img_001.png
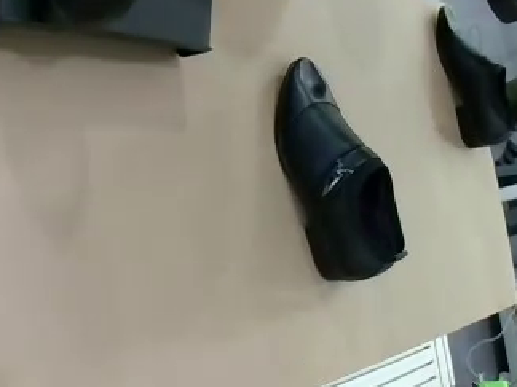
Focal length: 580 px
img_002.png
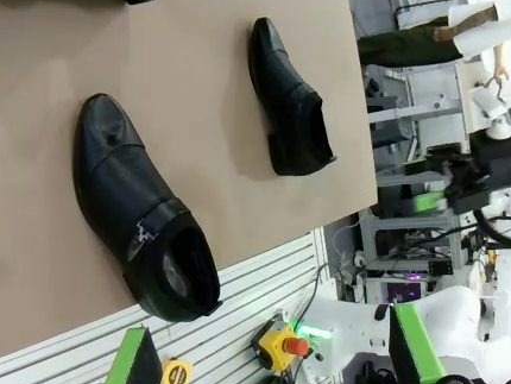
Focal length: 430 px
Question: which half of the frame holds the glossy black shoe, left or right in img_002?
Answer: Left.

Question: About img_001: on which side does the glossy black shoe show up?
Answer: Right.

